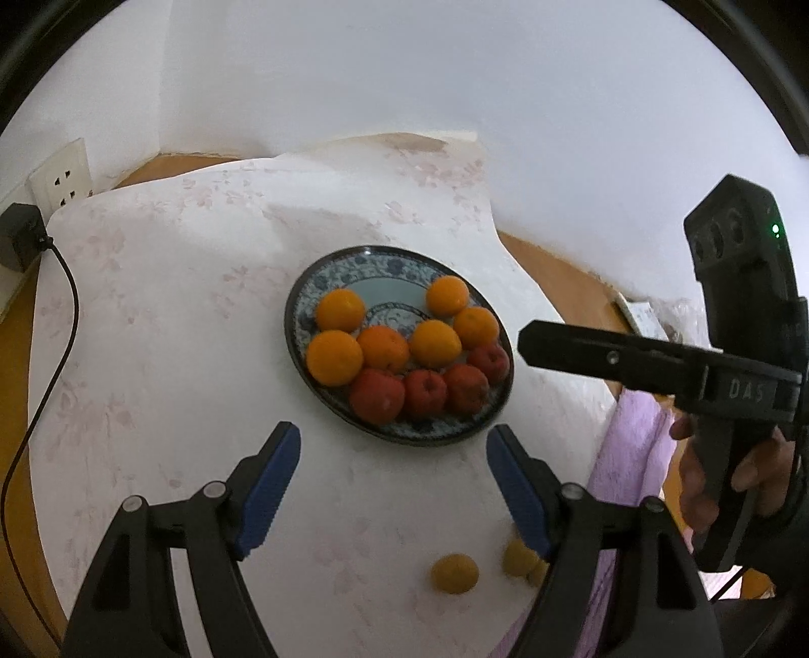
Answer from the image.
How far does the camera sit from the white floral cloth?
about 16.6 centimetres
What does the orange at pixel column 332, row 353 measure across?
about 3.2 centimetres
distance camera the round blue-patterned plate
about 26.7 centimetres
